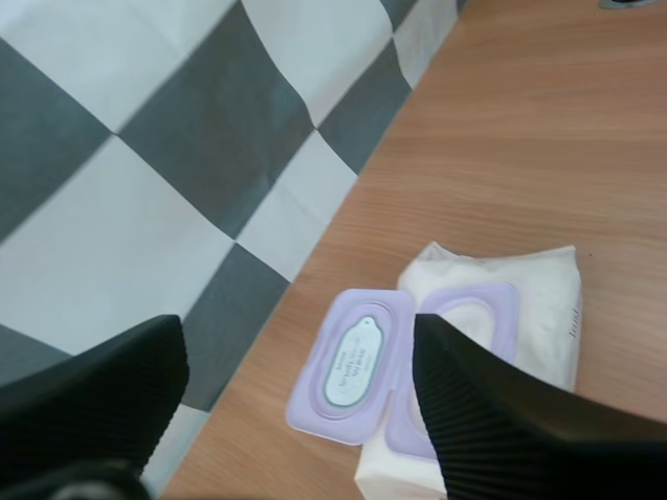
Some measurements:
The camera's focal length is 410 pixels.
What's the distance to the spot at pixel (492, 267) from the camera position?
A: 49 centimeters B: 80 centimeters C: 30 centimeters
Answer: C
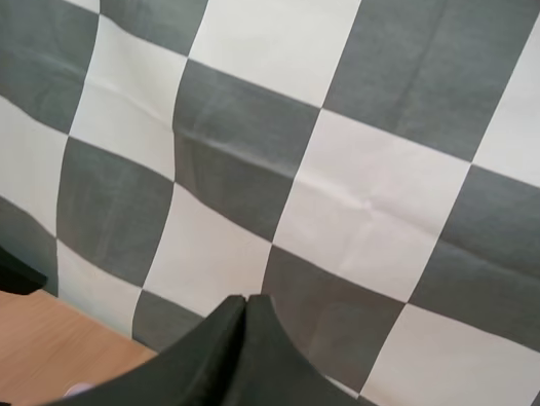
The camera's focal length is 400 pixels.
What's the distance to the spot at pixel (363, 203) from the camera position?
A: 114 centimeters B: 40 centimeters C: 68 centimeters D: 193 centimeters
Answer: B
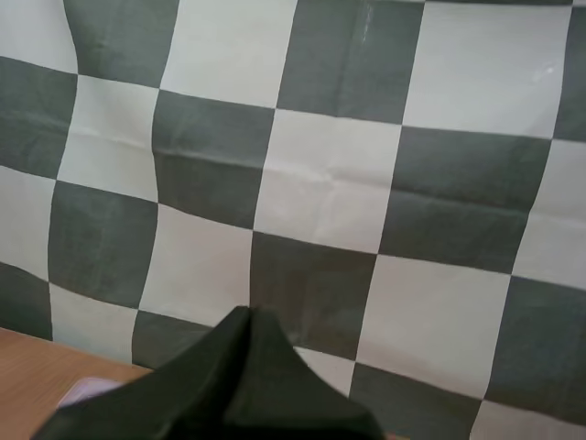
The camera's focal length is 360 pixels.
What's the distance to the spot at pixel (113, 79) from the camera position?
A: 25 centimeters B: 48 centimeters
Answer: B
